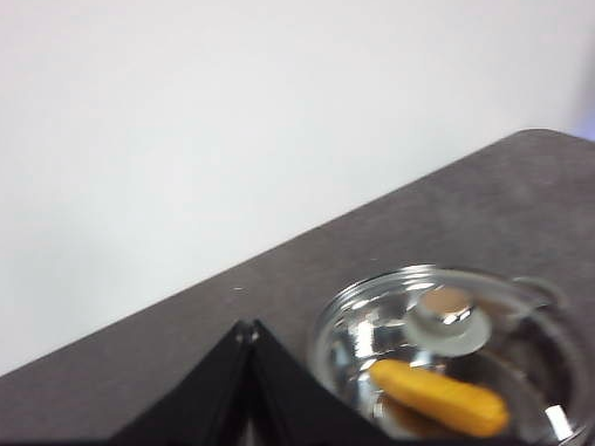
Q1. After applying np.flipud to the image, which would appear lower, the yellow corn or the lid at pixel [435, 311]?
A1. The lid

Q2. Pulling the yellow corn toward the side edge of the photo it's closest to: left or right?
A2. Right

